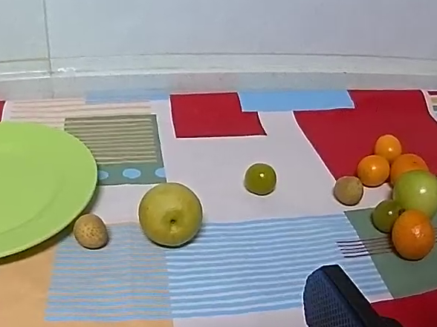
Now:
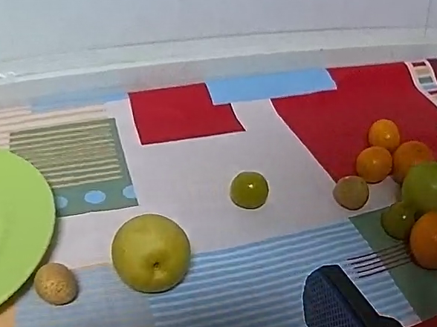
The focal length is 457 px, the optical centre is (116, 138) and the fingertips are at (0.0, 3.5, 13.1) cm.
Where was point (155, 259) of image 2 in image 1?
[172, 216]
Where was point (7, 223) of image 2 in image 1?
[56, 186]
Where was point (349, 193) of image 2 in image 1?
[345, 189]
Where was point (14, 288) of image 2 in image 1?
[56, 230]
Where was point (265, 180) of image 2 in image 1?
[275, 172]
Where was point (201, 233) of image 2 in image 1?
[214, 208]
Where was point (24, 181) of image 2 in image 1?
[73, 155]
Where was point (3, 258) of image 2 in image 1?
[48, 212]
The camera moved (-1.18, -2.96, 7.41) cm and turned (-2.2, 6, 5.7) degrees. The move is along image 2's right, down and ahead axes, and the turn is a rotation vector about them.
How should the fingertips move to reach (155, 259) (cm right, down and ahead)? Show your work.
In image 1: (172, 216)
Lens distortion: small
With the camera's turn undone = (172, 216) rotated by (2.2, -6, -5.7) degrees = (130, 194)
Shift in y = 194 − 259 = -65 px
Pixels from centre = 194 − 138 = 56 px
Depth = (focal length × move down − pixels from centre × move ahead) ÷ shift = (457 × (-2.96) − 56 × 7.41) ÷ (-65) = (-1352.72 − 414.96) ÷ (-65) = -1767.68 ÷ (-65) = 27.2 cm
Right of the camera ≈ 2.4 cm
Down from the camera ≈ 7.4 cm
Offset = (right, down, depth) − fingertips = (2.4, 7.4, 27.2) − (0.0, 3.5, 13.1) = (2.4, 3.9, 14.1) cm
Would closing now pinch that exact spot? no
